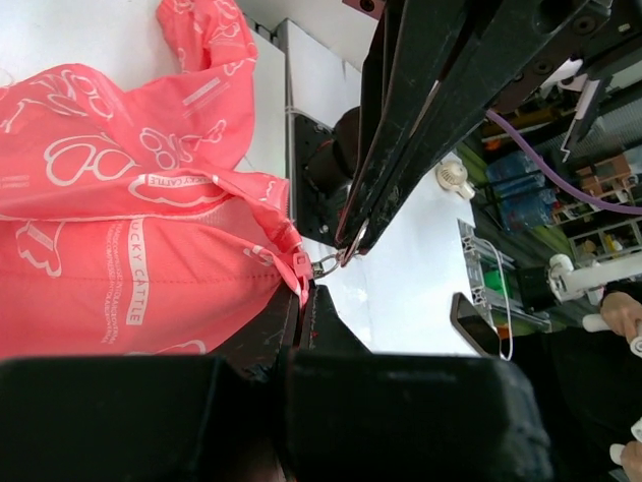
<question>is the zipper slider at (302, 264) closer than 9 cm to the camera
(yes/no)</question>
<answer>No</answer>
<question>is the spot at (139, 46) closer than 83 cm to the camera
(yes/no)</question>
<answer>Yes</answer>
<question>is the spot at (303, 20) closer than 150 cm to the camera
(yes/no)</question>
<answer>Yes</answer>
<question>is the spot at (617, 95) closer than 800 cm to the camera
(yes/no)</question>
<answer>Yes</answer>
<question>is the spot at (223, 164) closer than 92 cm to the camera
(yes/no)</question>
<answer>Yes</answer>
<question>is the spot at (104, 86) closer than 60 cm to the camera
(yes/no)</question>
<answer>Yes</answer>
